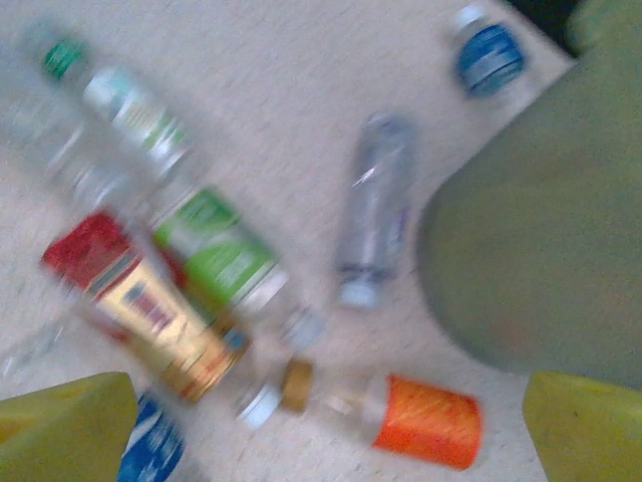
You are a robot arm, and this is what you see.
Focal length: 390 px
**Question:** Sweeping the orange-label bottle seen at (421, 417) farther from the red-and-gold bottle seen at (130, 301): fingers go on which side of the orange-label bottle seen at (421, 417), left or right, in the camera view? Answer in JSON.
**Answer:** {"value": "left"}

**Question:** If the orange-label bottle seen at (421, 417) and the red-and-gold bottle seen at (130, 301) traded places, would the red-and-gold bottle seen at (130, 301) then be on the left or right of the orange-label bottle seen at (421, 417) in the photo? Answer in JSON.
**Answer:** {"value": "right"}

**Question:** Would shifting the gripper slightly rightward, as seen by the camera, bring it nearer to the green-label bottle seen at (216, 251)? Answer in JSON.
**Answer:** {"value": "no"}

